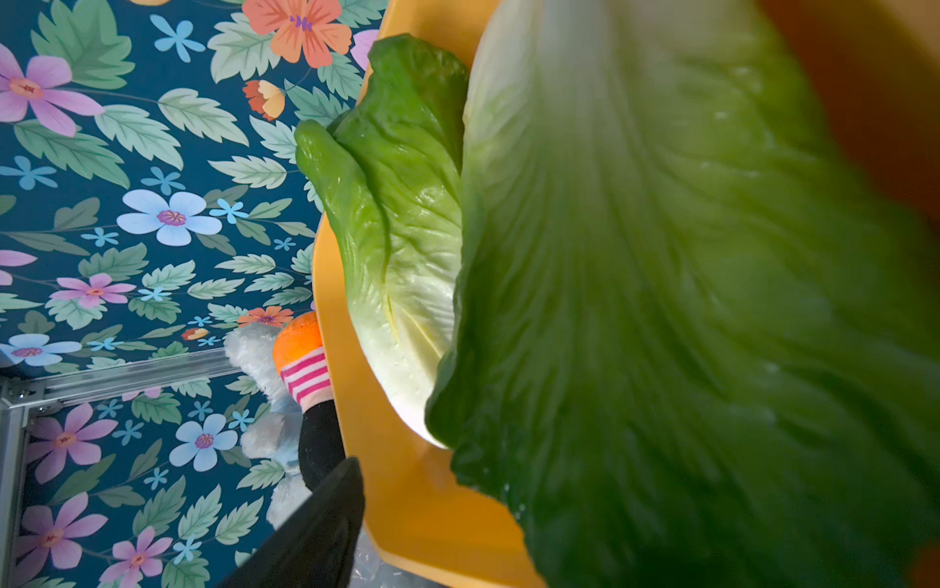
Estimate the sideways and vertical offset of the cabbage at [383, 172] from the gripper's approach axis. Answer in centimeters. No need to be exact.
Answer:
5 cm left, then 7 cm up
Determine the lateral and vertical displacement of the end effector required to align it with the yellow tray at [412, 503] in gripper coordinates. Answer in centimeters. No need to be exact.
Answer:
6 cm left, then 17 cm down
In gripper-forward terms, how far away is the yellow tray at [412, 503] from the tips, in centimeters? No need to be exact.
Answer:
roughly 10 cm
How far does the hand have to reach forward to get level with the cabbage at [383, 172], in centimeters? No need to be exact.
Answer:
roughly 9 cm
